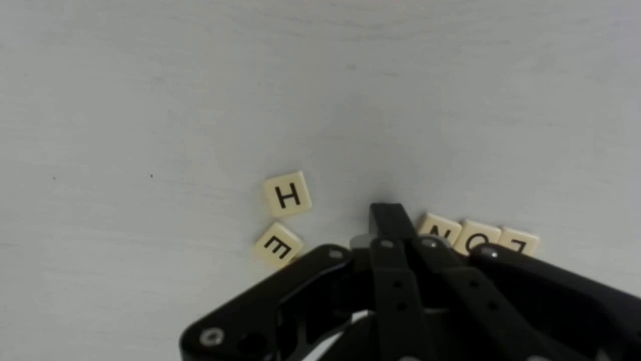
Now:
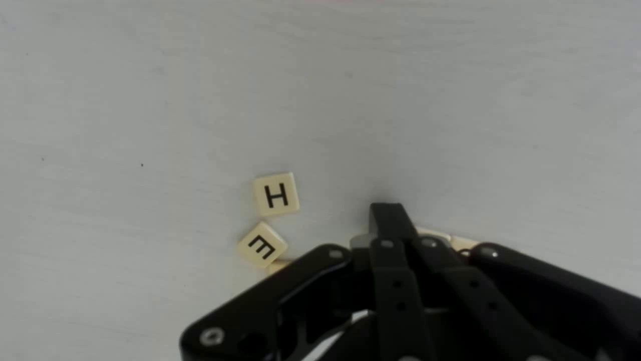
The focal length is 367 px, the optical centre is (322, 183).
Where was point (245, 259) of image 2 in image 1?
[262, 260]
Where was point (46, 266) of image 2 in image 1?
[68, 281]
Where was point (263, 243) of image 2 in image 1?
[279, 244]
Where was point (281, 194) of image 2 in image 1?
[292, 194]
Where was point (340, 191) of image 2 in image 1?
[351, 186]
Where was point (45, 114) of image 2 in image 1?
[50, 133]
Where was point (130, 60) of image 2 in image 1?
[129, 72]
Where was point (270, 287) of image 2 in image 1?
on the gripper
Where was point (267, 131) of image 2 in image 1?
[272, 132]
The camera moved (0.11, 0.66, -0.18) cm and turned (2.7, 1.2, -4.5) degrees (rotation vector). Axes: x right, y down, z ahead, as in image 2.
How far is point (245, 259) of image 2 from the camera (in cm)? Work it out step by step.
Same point in image 1: (262, 260)
Lens distortion: small
Corrected for the turn = (262, 260) rotated by (-2.7, -1.2, 4.5) degrees = (247, 273)
Disparity in y = 273 - 259 = 14 px
Pixels from centre = 273 - 183 = 90 px
Depth = (focal length · move down - pixels from centre · move ahead) / disparity = (367 · 0.66 - 90 · (-0.18)) / 14 = (242.22 - (-16.2)) / 14 = 258.42 / 14 = 18.5 cm
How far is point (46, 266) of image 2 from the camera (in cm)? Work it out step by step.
Same point in image 1: (68, 281)
Lens distortion: small
Corrected for the turn = (68, 281) rotated by (-2.7, -1.2, 4.5) degrees = (45, 280)
Disparity in y = 280 - 266 = 14 px
Pixels from centre = 280 - 183 = 97 px
Depth = (focal length · move down - pixels from centre · move ahead) / disparity = (367 · 0.66 - 97 · (-0.18)) / 14 = (242.22 - (-17.46)) / 14 = 259.68 / 14 = 18.5 cm
